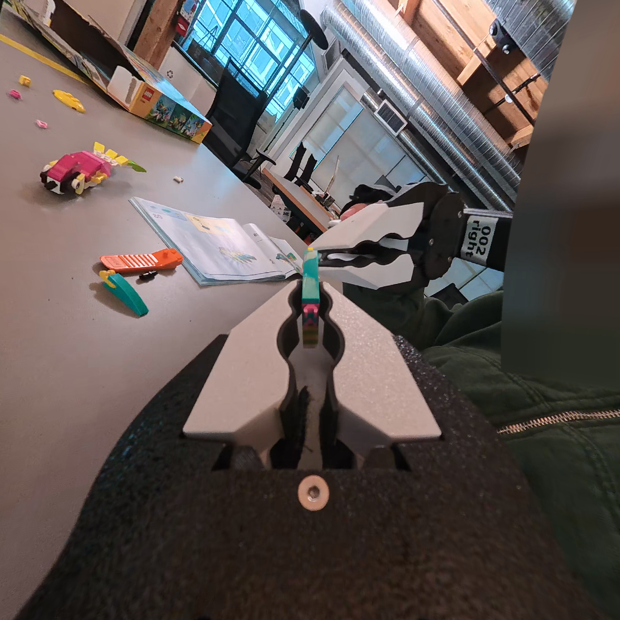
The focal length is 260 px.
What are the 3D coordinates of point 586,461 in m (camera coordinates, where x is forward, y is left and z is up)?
(0.159, -0.169, -0.093)

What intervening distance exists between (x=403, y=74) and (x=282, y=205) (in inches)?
127.15

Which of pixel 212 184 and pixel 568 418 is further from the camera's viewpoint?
pixel 212 184

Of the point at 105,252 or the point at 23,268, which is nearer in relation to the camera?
the point at 23,268

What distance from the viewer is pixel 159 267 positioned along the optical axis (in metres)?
0.23

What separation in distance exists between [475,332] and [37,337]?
0.39 meters

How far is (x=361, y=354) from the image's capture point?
0.284 ft

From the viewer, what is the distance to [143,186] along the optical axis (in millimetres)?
324

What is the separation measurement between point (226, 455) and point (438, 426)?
0.171ft

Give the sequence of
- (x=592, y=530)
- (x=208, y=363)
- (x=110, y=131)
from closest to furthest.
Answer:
(x=208, y=363) → (x=592, y=530) → (x=110, y=131)

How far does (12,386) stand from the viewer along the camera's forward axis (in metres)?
0.11

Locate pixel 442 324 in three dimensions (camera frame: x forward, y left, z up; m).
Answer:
(0.405, -0.205, -0.023)

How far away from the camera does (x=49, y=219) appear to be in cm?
18.9

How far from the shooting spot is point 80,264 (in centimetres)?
18.2

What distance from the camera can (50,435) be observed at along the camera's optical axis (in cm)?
11.1

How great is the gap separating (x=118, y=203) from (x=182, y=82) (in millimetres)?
4671

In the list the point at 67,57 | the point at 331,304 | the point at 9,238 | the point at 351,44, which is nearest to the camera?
the point at 331,304

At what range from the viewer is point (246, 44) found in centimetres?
474.4

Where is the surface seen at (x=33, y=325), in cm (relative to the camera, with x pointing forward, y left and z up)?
(13.6, 14.3, -0.8)

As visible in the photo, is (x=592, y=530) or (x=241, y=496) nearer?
(x=241, y=496)

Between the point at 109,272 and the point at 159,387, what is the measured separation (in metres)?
0.09

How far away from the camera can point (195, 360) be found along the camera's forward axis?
8.4cm

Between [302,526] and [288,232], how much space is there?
0.73m
